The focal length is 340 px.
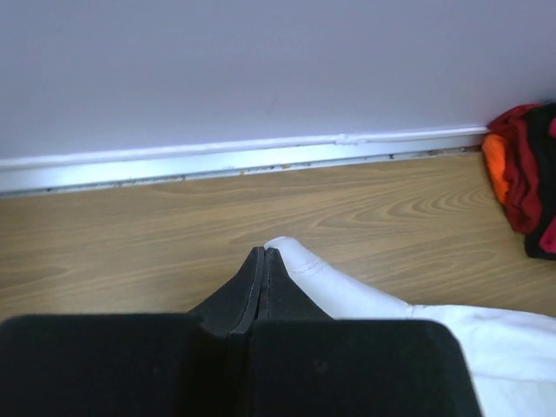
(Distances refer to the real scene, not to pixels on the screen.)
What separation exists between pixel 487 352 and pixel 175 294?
313 millimetres

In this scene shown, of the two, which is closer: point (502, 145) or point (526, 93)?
point (526, 93)

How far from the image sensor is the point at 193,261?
13.02 inches

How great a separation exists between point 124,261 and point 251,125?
7.16 inches

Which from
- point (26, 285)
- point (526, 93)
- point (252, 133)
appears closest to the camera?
point (26, 285)

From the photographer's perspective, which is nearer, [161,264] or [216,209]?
[161,264]

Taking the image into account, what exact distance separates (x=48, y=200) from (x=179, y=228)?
0.120m

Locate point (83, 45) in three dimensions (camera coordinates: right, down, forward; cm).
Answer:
(-12.3, -10.4, 21.0)

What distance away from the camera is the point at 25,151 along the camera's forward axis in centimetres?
31.0

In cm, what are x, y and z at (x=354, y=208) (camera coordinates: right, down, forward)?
(8.6, -0.4, 39.2)

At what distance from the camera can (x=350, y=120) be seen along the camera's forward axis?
0.388 m

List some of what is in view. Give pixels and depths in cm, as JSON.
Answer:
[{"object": "white trim strip", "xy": [217, 156], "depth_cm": 37.7}]

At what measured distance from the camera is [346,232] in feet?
1.253

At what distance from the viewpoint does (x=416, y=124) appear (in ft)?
1.425

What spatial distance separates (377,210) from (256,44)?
0.780ft

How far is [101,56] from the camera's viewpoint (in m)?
0.222

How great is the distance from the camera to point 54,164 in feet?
1.074

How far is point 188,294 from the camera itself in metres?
0.322
